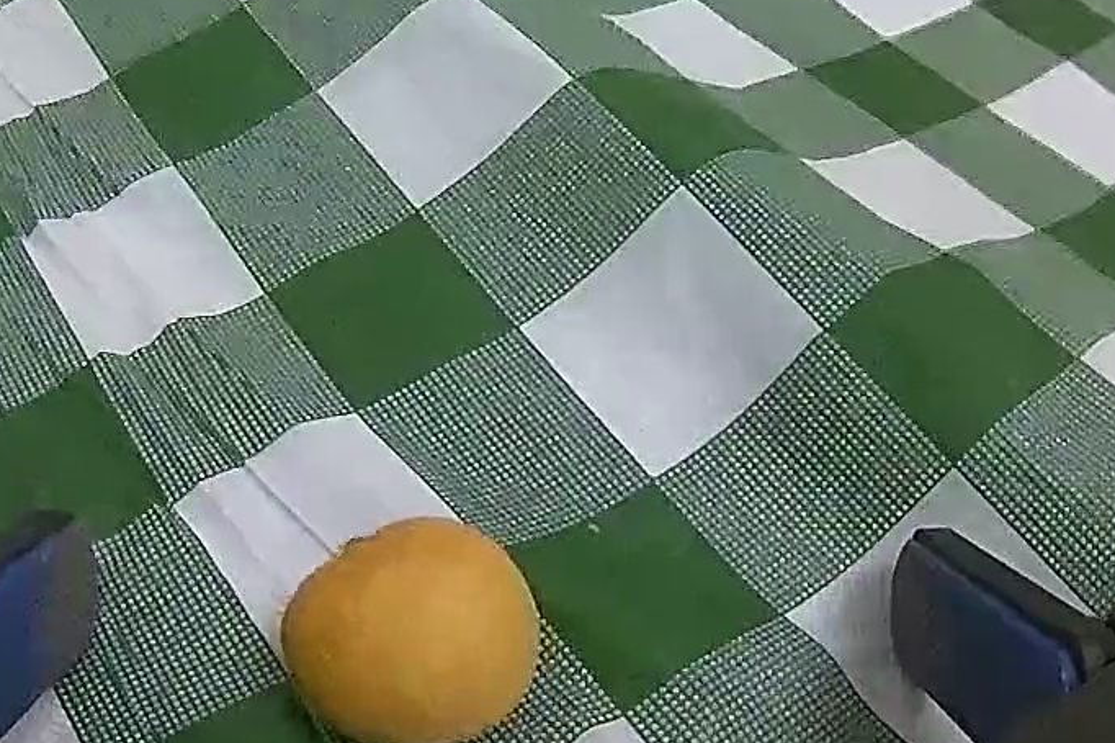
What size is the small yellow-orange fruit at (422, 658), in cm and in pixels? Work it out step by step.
Actual size ≈ 2.4 cm
Opposite edges: (362, 538), (463, 740)
Apparent size = √((463 - 362)² + (740 - 538)²) = 226 px
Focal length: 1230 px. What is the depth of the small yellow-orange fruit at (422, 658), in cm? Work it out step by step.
Distance = focal length × actual size / apparent size = 1230 × 2.4 / 226 = 13.1 cm
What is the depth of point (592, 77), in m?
0.191
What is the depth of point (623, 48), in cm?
19.9
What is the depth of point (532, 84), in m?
0.192
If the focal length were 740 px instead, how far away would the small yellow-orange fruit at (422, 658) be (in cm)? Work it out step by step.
Distance = focal length × actual size / apparent size = 740 × 2.4 / 226 = 7.9 cm
